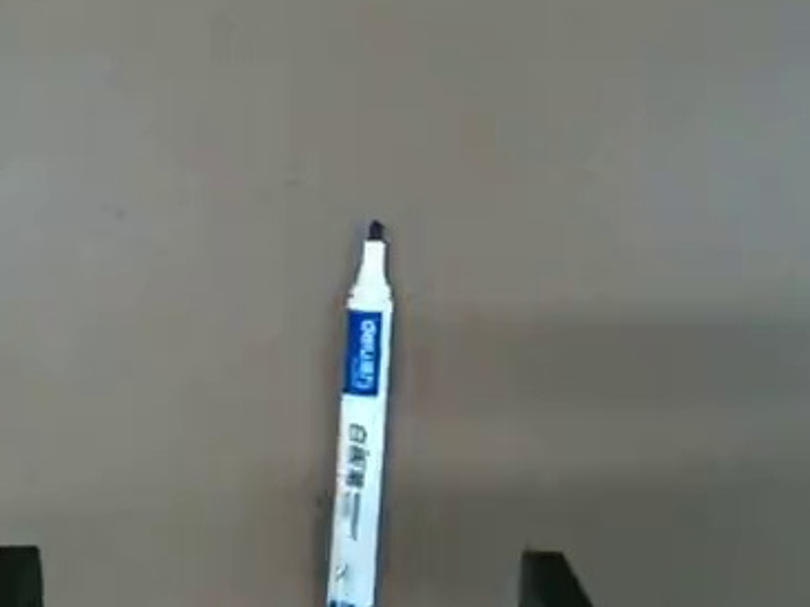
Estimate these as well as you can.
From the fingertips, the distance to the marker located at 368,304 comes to 14 cm.
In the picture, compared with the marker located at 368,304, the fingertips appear lower.
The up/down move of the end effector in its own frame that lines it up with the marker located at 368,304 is 3 cm up.
